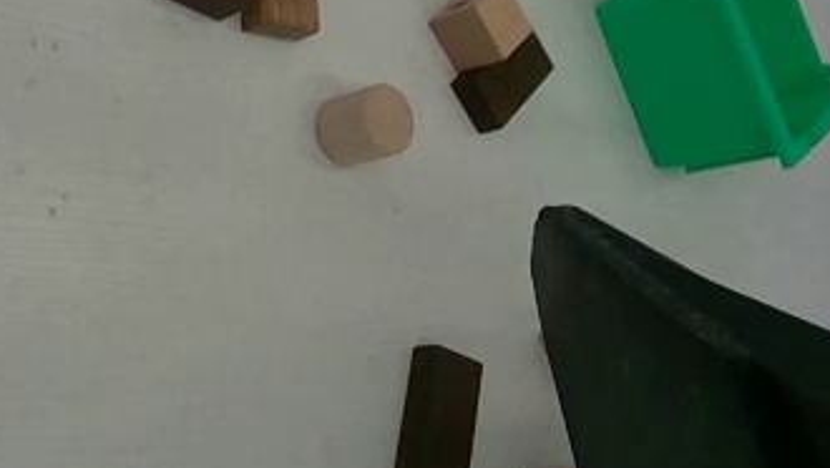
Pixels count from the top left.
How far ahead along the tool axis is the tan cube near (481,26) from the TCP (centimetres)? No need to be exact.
25
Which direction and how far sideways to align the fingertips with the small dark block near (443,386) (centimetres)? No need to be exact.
8 right
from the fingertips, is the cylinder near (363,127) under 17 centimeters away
no
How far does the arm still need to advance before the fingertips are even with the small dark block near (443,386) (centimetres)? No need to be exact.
11
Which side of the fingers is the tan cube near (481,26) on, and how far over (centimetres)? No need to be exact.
10 right
